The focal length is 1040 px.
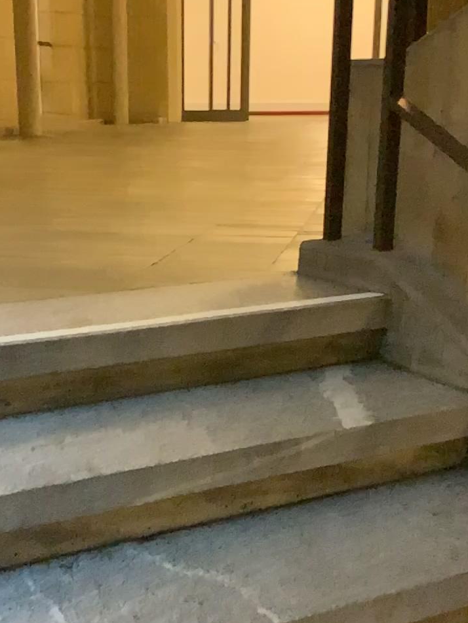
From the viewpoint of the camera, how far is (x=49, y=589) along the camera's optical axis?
1586 mm

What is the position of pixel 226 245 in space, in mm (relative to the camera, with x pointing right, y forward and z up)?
(-22, 2991, 185)

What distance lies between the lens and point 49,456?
68.1 inches

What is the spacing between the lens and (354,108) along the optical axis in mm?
2713

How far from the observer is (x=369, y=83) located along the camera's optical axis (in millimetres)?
2664

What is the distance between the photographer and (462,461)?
2153 mm

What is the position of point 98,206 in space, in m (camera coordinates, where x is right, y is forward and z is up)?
(-0.48, 3.72, 0.37)

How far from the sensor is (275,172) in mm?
4449

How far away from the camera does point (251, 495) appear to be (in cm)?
187

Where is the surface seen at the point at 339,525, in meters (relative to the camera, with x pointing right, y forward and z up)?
(0.19, 1.86, -0.38)

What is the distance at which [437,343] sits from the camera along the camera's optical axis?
7.29 feet

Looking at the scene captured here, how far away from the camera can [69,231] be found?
3.22 meters
